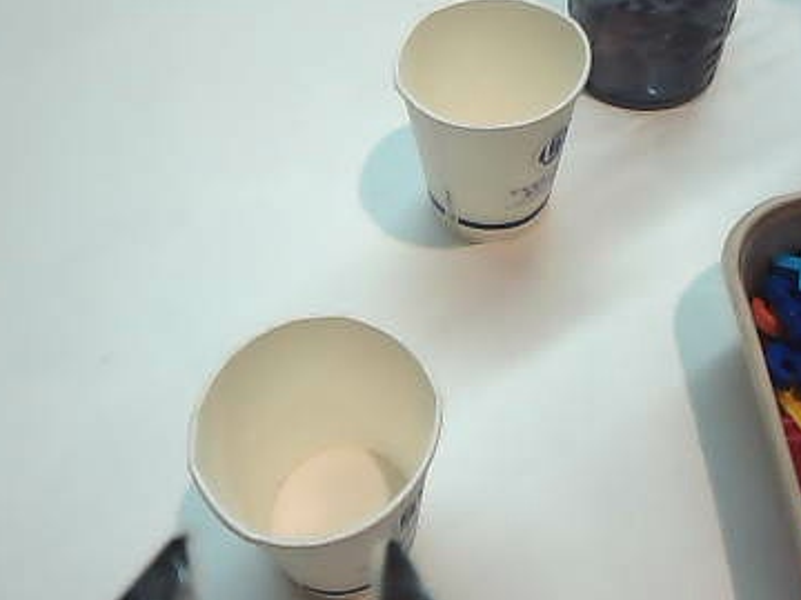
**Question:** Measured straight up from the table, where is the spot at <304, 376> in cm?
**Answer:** Approximately 6.0 cm.

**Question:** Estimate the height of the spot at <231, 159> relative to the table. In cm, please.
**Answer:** Approximately 0.0 cm.

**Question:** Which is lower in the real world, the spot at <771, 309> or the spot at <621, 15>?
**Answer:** The spot at <771, 309>.

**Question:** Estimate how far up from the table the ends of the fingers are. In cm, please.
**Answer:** Approximately 26.5 cm.

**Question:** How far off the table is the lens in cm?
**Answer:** Approximately 36.1 cm.

